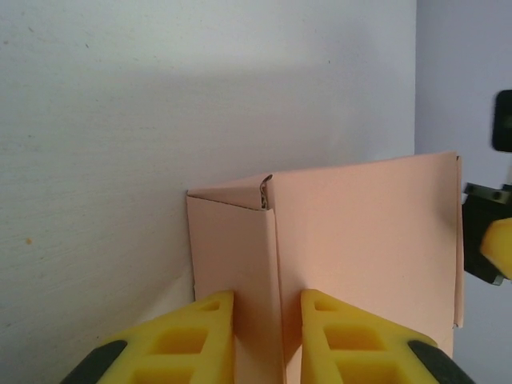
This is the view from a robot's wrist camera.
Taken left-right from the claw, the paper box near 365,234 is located 38 millimetres to the right.
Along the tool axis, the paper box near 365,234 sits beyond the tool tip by 26 millimetres.
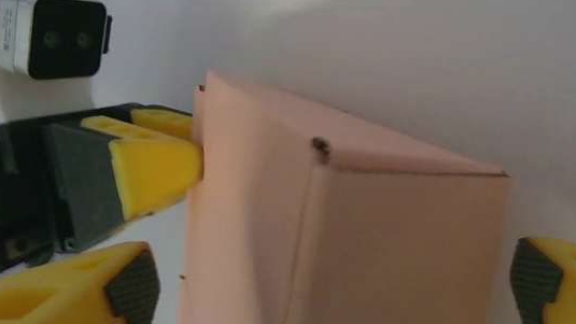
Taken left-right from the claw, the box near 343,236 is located 1 millimetre to the right.
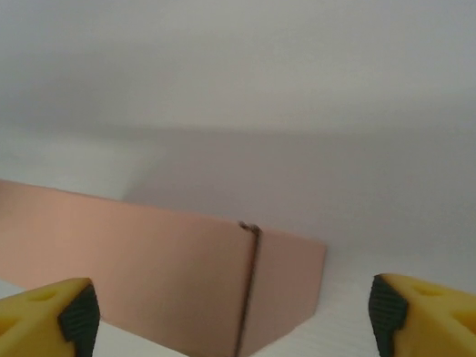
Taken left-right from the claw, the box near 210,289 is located 8 millimetres to the left.
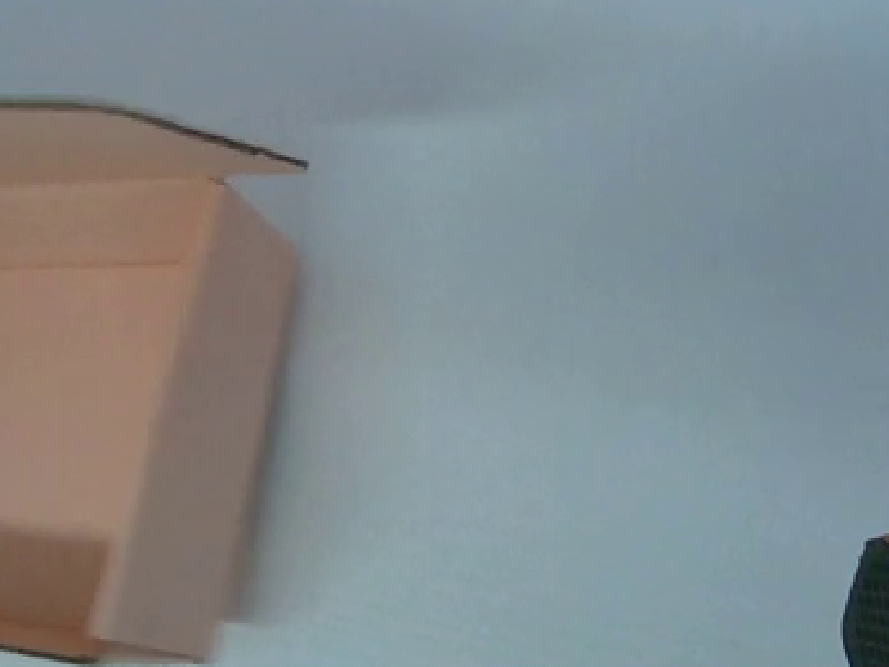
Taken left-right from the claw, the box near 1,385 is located 102 millimetres to the left.
